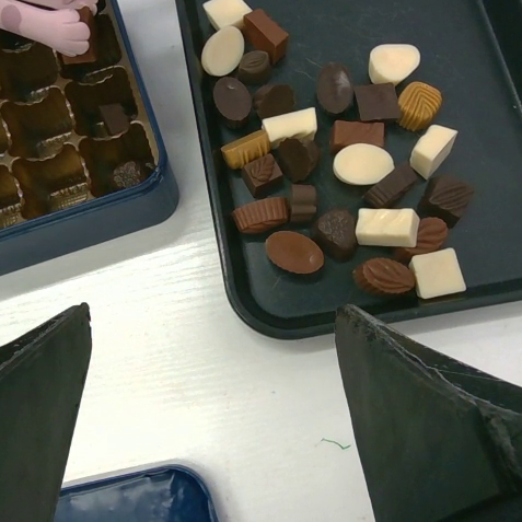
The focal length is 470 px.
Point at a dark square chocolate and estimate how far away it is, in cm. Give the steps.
Pixel: (378, 100)
Edge pixels: (357, 104), (397, 100)
Size in pixels = sqrt((397 - 357)**2 + (104 - 100)**2) = 40 px
Physical size ~ 2.7 cm
Depth = focal length * physical size / size in pixels = 470 * 2.7 / 40 = 31.7 cm
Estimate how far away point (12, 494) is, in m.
0.092
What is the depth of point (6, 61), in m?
0.320
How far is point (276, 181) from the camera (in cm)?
31.6
